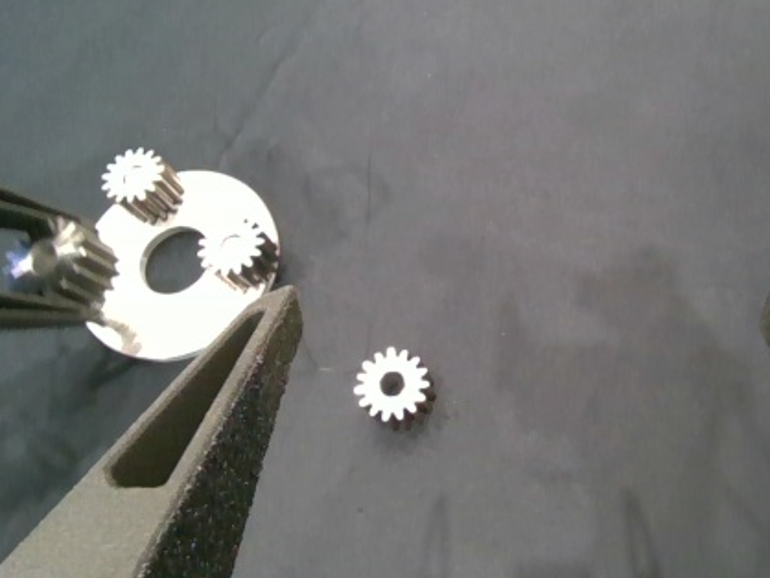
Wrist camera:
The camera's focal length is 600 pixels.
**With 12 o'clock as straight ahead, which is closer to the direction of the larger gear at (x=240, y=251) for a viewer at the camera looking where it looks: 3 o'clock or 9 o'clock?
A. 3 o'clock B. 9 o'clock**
B.

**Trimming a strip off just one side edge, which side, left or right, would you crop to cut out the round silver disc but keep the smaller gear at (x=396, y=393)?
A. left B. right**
A.

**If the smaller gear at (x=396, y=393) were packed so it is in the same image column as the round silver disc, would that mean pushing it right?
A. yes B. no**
B.

